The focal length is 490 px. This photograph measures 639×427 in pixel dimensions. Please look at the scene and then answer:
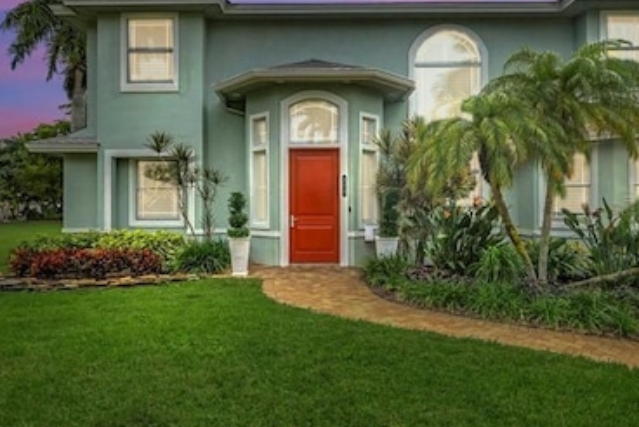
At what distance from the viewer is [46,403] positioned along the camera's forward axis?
13.0 feet

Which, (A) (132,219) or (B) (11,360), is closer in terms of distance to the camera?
(B) (11,360)

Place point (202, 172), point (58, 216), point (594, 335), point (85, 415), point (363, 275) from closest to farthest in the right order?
1. point (85, 415)
2. point (594, 335)
3. point (363, 275)
4. point (202, 172)
5. point (58, 216)

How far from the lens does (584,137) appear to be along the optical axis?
7624 millimetres

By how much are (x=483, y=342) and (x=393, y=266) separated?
11.6ft

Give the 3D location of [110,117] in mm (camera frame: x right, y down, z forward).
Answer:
(-5127, -2366, 11738)

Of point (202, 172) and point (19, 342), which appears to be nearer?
point (19, 342)

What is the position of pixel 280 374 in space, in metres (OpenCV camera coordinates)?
(-0.37, 1.52, 4.62)

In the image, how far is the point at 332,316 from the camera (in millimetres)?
6785

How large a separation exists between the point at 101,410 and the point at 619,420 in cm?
399

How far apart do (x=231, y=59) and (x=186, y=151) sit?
2.75m

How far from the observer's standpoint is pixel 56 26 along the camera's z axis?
23676mm

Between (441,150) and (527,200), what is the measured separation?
594 centimetres

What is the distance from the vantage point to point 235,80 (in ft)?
35.3

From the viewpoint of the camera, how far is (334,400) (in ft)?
13.3

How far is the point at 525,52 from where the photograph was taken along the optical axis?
759 cm

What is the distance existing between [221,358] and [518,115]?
5.37 metres

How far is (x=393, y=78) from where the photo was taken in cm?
1085

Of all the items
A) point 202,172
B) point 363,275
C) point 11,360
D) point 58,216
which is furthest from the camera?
point 58,216

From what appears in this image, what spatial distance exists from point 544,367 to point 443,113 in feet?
27.9

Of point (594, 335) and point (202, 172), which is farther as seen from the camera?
point (202, 172)

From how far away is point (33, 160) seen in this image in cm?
4574

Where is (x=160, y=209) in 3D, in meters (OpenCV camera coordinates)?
(-4.00, -0.12, 12.12)
